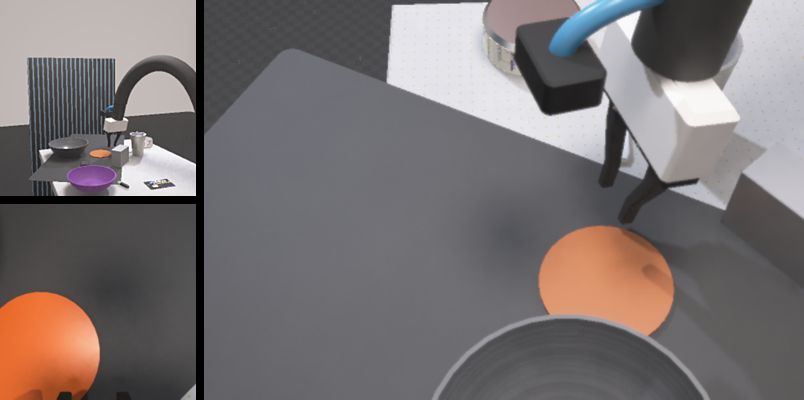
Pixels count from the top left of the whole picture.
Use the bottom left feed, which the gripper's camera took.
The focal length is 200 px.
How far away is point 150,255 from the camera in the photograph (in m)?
0.16

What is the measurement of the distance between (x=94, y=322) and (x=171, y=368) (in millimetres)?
67

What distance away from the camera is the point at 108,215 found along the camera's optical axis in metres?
0.16

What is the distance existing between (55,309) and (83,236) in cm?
6.3

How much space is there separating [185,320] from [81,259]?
0.09 m

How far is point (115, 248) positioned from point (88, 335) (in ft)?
0.23

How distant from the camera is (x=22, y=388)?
0.15 meters

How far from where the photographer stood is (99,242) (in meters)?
0.16

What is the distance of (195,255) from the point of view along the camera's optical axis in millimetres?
156

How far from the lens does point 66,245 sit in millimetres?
162

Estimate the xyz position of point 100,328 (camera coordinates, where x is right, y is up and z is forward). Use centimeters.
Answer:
(0.2, -2.0, 15.5)

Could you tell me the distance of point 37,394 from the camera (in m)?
0.15

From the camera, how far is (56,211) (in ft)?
0.54

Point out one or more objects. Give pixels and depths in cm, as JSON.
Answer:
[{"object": "coaster", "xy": [39, 349], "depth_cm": 15.2}]

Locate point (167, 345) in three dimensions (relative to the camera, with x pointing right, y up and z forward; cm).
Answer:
(5.2, -3.2, 15.1)
